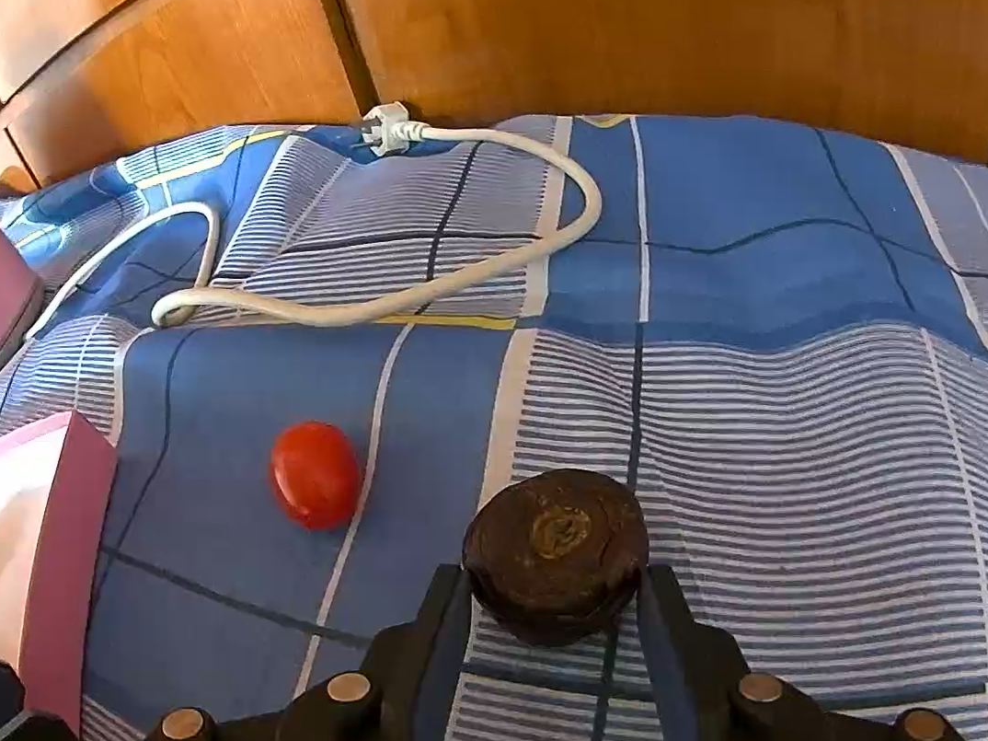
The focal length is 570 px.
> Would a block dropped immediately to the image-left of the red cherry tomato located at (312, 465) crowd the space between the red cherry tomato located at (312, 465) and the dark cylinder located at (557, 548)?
no
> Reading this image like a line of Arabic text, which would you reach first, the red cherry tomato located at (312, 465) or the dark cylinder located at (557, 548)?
the dark cylinder
